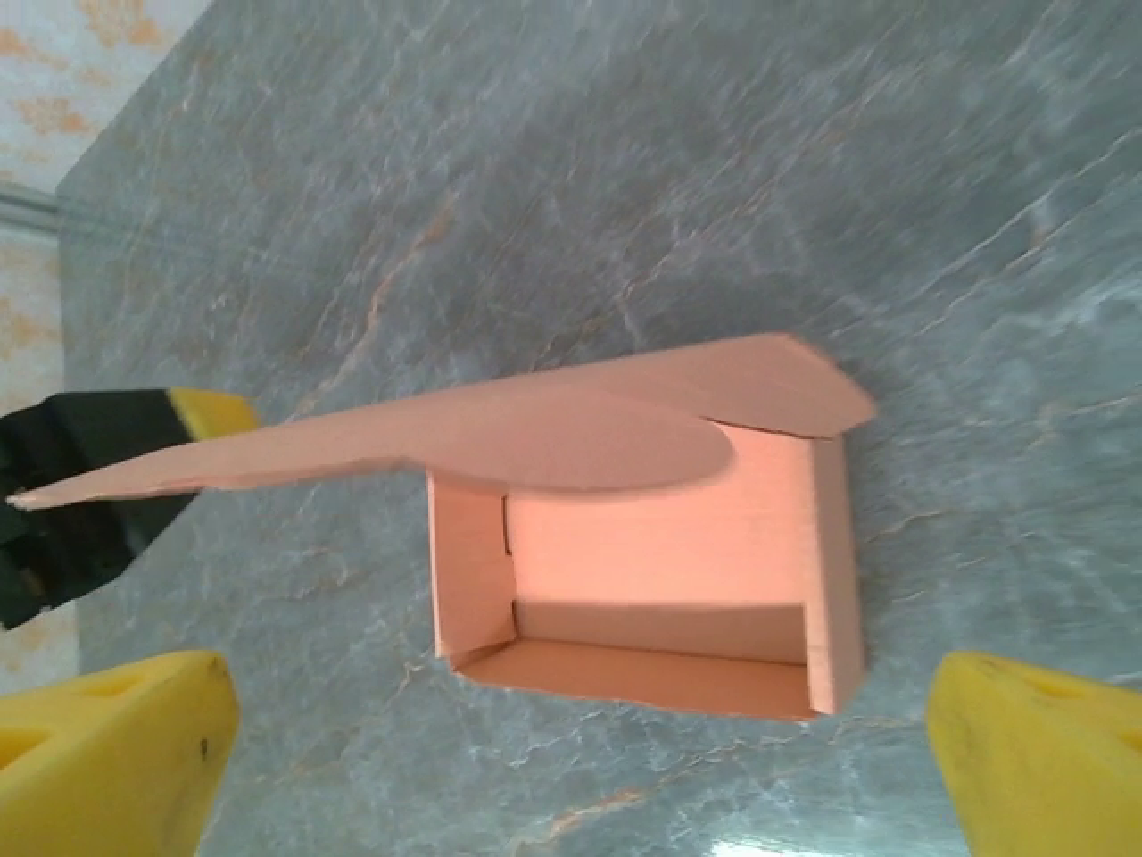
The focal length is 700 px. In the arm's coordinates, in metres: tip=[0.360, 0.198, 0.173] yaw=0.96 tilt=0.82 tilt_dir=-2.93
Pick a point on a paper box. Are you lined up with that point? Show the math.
Paper box: at (639, 513)
Spot straight below the gripper: (890, 562)
Error right in the picture ≈ -0.089 m
Error up in the picture ≈ 0.012 m
Picture right, in the arm's axes = (cos(yaw), sin(yaw)) = (cos(0.96), sin(0.96)) = (0.574, 0.819)
Picture up, in the arm's axes = (-sin(yaw), cos(yaw)) = (-0.819, 0.574)
Move = error right × picture right + error up × picture up = -0.089 × (0.574, 0.819) + 0.012 × (-0.819, 0.574) = (-0.061, -0.066) m
Target = tip + move = (0.360, 0.198) + (-0.061, -0.066) = (0.299, 0.132) m
Distance to move = √((-0.061)² + (-0.066)²) = 0.090 m
Lined up (within 0.02 m)? 0.090 ≥ 0.02, so no
